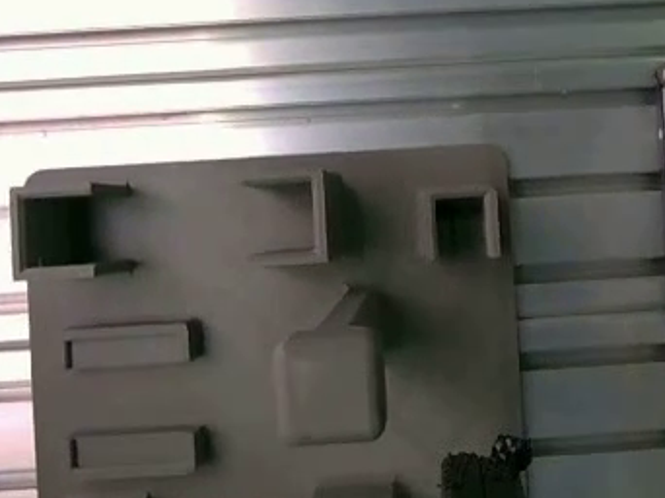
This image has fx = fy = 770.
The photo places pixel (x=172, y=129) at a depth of 0.361 m.
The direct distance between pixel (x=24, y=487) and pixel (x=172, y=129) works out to 0.176 m.
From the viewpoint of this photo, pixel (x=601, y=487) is 0.348 m away.
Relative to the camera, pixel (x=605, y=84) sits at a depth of 0.338 m.
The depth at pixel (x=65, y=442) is 0.358 m.
